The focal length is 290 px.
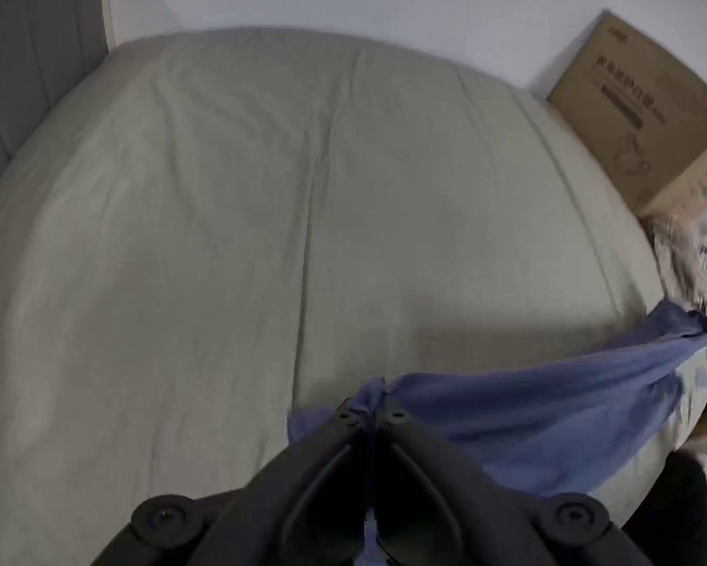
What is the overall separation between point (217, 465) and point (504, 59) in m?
1.194

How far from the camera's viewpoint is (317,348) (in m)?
0.226

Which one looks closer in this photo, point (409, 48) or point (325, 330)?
point (325, 330)

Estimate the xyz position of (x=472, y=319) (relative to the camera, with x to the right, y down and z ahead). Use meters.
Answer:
(0.117, 0.037, 0.271)

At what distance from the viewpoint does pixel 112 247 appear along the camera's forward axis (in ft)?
0.724

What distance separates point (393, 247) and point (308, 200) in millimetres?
100

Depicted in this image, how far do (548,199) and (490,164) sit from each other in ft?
0.414

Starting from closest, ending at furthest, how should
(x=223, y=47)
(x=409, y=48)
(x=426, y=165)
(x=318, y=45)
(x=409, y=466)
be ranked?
(x=409, y=466) → (x=426, y=165) → (x=223, y=47) → (x=318, y=45) → (x=409, y=48)

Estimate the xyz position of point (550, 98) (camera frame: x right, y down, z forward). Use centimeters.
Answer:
(76.0, -72.0, 81.6)

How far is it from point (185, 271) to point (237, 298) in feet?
0.180

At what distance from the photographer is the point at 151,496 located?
0.141 metres

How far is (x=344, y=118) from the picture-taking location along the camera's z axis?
0.386 metres

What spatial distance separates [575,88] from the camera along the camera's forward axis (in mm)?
695

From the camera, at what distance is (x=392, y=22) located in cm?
60.8

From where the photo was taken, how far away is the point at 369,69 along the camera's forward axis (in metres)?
0.509

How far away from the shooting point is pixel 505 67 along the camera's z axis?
2.407 feet

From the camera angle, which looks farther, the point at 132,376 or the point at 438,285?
the point at 438,285

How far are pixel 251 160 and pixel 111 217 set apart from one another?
17.0cm

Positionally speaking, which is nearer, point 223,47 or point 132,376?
point 132,376

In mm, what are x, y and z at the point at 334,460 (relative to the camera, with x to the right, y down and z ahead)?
(-6, 50, 73)

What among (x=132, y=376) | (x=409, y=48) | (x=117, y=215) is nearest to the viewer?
(x=132, y=376)

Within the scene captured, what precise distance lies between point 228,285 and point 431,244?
0.677 ft

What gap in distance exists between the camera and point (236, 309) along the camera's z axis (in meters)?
0.225
